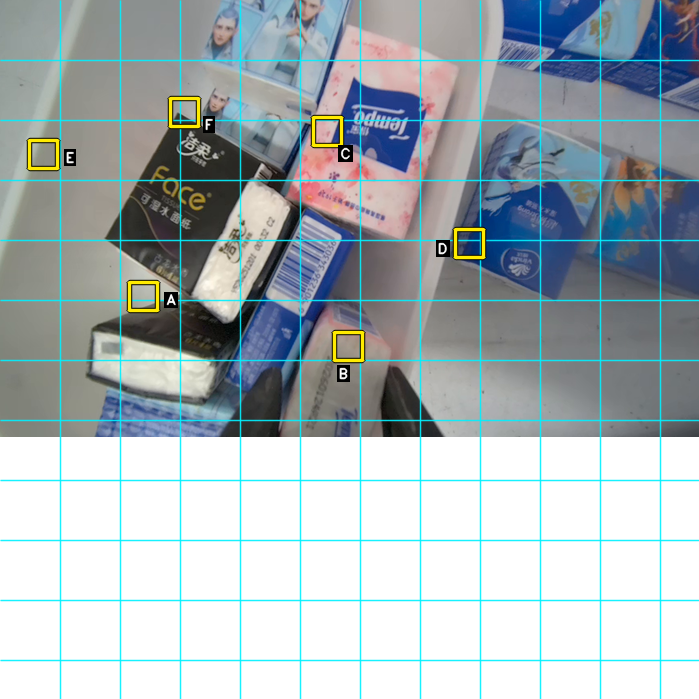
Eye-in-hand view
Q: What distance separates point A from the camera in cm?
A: 15.6
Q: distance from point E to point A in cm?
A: 8.9
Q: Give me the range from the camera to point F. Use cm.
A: 16.6
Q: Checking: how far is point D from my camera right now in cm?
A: 14.9
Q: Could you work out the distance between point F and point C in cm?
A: 11.2
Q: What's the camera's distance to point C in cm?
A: 11.4
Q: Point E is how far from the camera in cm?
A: 9.9
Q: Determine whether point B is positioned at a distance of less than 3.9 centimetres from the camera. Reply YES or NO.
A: NO
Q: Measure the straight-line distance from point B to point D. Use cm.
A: 9.7
